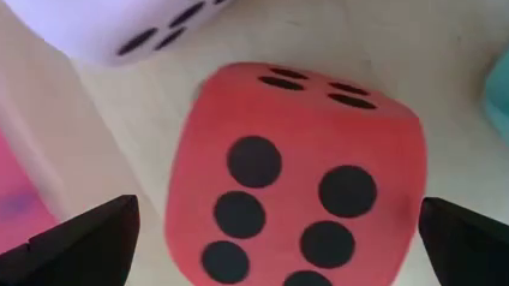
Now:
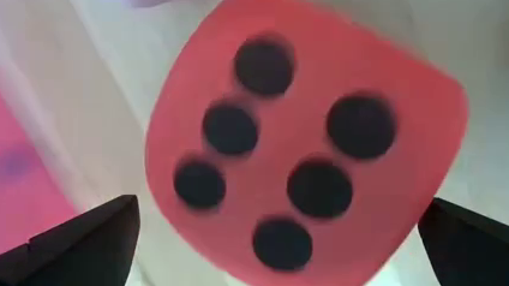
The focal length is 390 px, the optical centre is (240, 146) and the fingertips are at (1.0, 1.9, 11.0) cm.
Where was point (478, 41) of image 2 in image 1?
[432, 80]
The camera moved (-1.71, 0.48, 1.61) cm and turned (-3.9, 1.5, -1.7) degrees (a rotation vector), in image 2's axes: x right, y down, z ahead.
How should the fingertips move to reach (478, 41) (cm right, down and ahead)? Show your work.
Same point in image 1: (432, 80)
Lens distortion: small
With the camera's turn undone = (432, 80) rotated by (3.9, -1.5, 1.7) degrees = (424, 59)
Parallax in x = 424 − 478 = -54 px
Pixels from centre = 424 − 240 = 184 px
Depth = (focal length × move right − pixels from centre × move ahead) / parallax = (390 × (-1.71) − 184 × 1.61) / (-54) = (-666.9 − 296.24) / (-54) = -963.14 / (-54) = 17.8 cm
Right of the camera = (x − centre x) × depth / focal length = (478 − 240) × 17.8 / 390 = 10.9 cm
Down from the camera = (y − centre y) × depth / focal length = (41 − 146) × 17.8 / 390 = -4.8 cm
From the fingertips = (right, down, depth) − fingertips = (10.9, -4.8, 17.8) − (1.0, 1.9, 11.0) = (9.9, -6.7, 6.8) cm
Between the fingers? no
